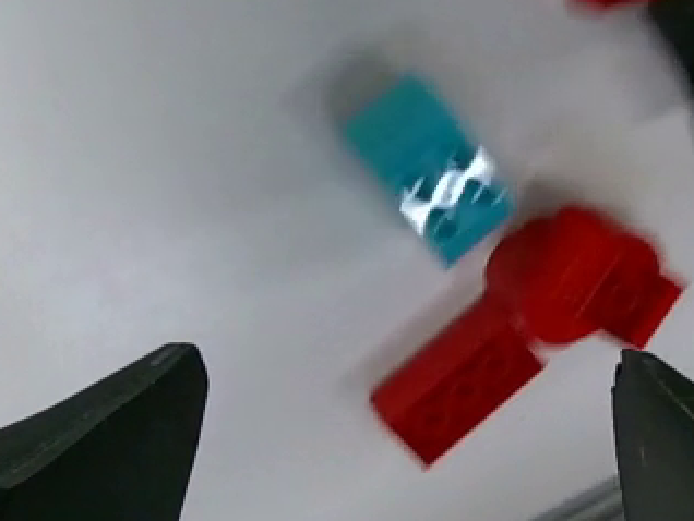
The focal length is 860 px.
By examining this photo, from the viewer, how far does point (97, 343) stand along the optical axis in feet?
0.974

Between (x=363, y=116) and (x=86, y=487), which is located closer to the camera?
(x=86, y=487)

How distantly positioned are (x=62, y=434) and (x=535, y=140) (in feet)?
0.812

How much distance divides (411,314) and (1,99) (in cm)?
16.0

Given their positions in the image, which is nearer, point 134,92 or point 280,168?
point 134,92

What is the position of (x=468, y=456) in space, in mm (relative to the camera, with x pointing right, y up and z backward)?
(53, -86, -369)

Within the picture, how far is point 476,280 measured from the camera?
33.4cm

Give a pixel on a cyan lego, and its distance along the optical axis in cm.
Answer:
(426,162), 26.5 cm

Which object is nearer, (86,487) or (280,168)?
(86,487)

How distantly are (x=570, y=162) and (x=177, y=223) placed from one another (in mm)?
150

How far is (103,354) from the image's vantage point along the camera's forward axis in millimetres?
299

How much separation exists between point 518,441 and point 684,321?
0.309ft

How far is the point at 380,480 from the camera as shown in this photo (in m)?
0.358

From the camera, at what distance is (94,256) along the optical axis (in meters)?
0.285

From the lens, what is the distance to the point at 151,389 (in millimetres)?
130

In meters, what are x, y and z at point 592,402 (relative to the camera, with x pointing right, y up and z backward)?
(0.112, -0.065, -0.380)

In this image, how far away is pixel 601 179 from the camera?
1.101 feet

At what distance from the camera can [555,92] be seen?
314mm
